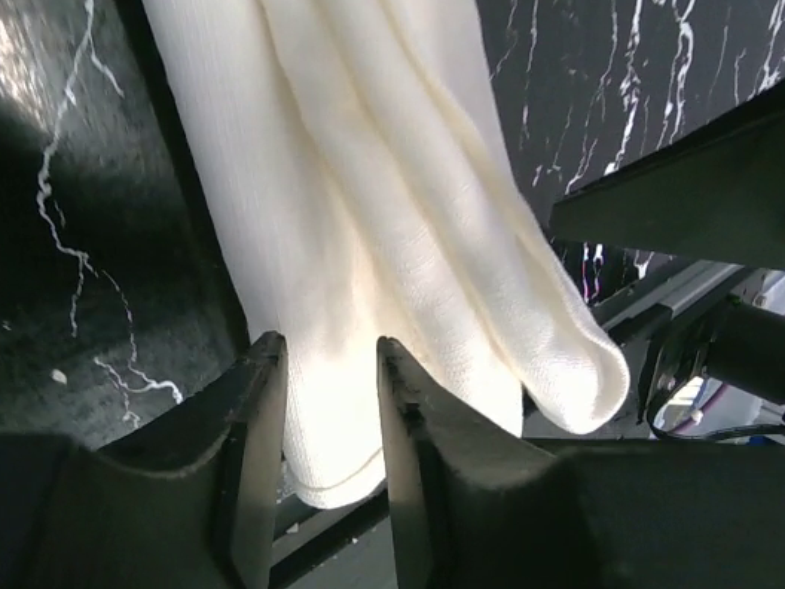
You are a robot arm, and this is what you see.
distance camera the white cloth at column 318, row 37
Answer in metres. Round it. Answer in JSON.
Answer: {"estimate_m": 0.13}
